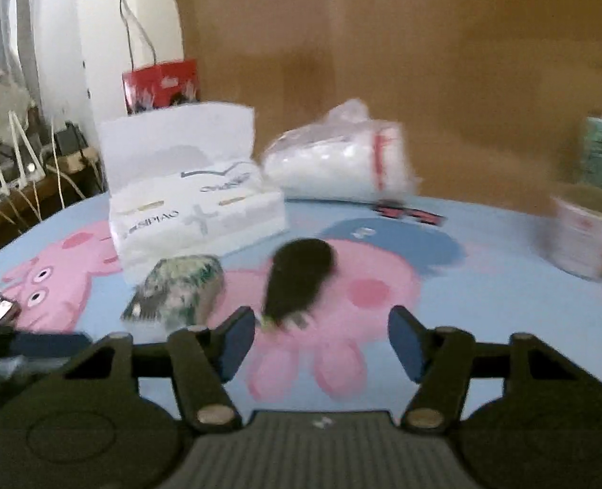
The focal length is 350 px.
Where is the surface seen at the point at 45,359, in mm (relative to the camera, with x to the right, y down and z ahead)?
(-158, 73, 168)

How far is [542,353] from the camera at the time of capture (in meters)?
0.074

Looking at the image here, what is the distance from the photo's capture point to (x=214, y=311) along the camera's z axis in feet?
0.791

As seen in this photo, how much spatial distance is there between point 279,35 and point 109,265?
0.377 m

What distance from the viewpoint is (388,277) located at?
0.252m

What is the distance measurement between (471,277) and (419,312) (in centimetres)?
5.8

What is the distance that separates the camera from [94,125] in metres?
0.605

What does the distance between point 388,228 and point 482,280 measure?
0.354 ft

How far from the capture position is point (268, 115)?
0.520 m

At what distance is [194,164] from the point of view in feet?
0.973

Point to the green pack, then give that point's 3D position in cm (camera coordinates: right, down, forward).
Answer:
[177,290], at (-8.3, 3.2, 22.8)

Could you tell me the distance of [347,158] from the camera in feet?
1.110

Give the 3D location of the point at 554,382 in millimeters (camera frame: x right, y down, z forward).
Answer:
(55, 31, 59)

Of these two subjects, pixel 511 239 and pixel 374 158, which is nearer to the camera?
pixel 511 239

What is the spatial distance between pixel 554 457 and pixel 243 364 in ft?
0.584

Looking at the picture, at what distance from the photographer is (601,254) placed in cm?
19.2

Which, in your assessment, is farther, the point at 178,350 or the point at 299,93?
the point at 299,93
